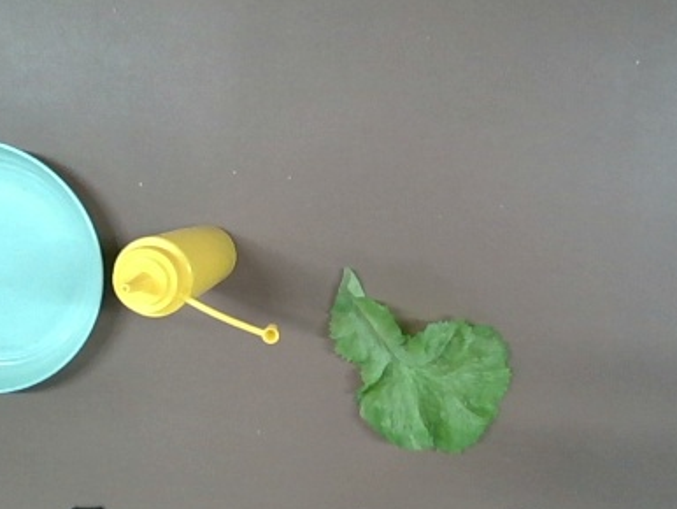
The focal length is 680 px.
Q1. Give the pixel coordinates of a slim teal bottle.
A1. Not in frame

Q2. Where in the image can you see the yellow squeeze bottle?
A2. (181, 272)

